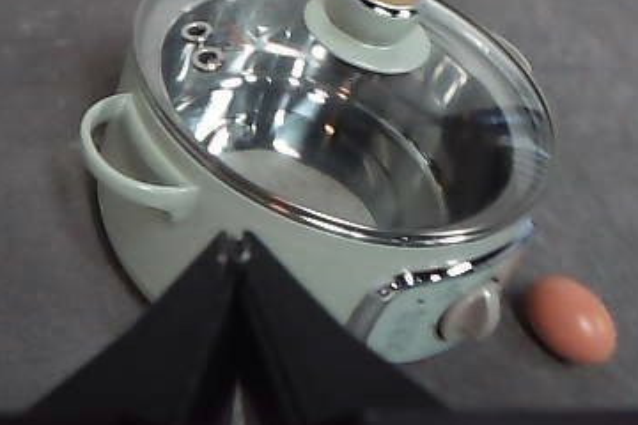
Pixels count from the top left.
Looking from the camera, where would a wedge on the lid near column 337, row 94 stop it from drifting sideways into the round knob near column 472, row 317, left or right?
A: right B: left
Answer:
A
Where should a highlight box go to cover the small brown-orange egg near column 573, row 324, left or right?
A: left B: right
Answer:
B
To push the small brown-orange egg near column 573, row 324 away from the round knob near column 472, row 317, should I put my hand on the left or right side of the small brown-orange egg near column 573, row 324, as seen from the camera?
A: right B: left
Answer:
B
